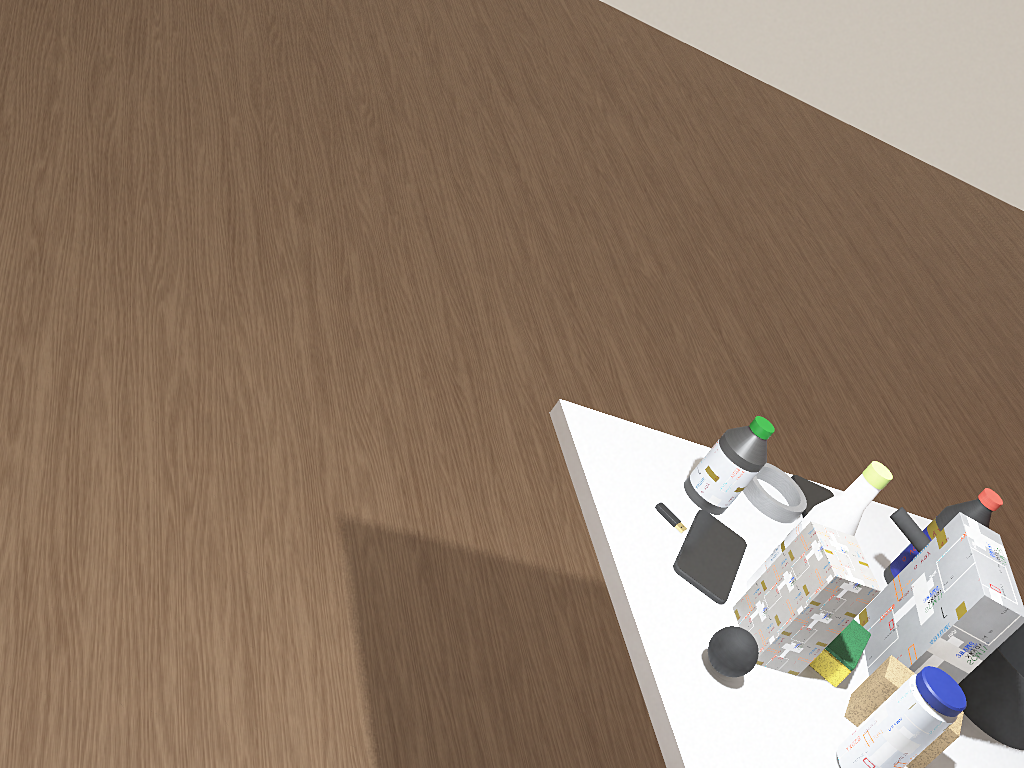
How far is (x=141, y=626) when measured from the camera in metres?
2.047

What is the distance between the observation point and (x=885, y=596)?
5.778 feet

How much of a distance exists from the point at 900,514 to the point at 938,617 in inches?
8.31

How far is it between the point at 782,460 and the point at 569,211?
103.0 centimetres

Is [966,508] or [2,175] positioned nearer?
[966,508]

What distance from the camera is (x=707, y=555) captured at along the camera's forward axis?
66.94 inches

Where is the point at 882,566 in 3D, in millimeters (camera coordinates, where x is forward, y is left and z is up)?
(1940, -527, -260)

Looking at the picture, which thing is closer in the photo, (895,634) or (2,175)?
(895,634)

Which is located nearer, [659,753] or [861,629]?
[861,629]

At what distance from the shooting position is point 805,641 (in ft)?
5.176

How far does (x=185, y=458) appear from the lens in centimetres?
237.7

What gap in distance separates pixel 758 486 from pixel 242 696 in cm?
83.1

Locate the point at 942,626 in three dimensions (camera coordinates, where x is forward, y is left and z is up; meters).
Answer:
(1.609, -0.508, -0.286)

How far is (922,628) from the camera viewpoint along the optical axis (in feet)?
5.398

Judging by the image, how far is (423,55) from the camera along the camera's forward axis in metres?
4.426

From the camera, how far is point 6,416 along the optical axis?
7.308 ft

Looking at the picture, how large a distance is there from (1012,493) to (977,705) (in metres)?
2.689
